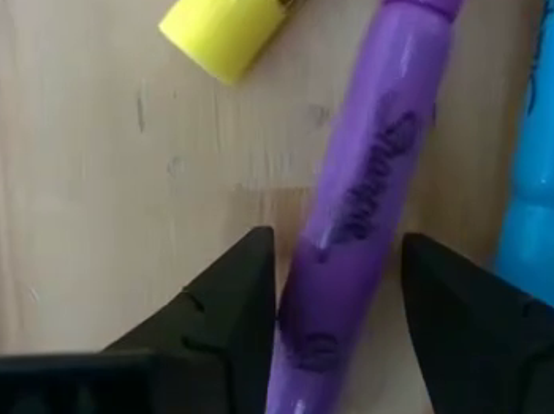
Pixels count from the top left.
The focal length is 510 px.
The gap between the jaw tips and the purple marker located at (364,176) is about 2.3 cm.
